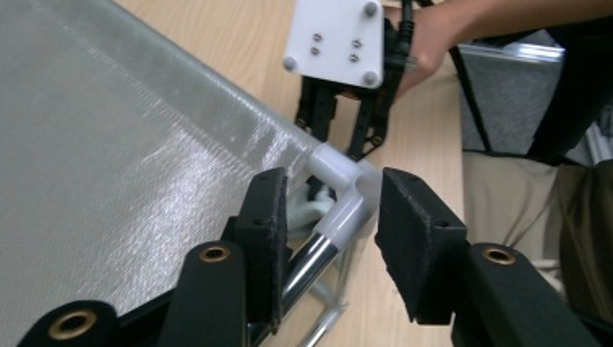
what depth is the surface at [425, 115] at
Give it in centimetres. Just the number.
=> 38.7
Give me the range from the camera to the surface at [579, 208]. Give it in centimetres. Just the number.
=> 36.8
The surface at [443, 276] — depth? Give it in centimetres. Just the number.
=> 7.4
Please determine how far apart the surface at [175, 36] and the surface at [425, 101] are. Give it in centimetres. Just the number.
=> 32.1
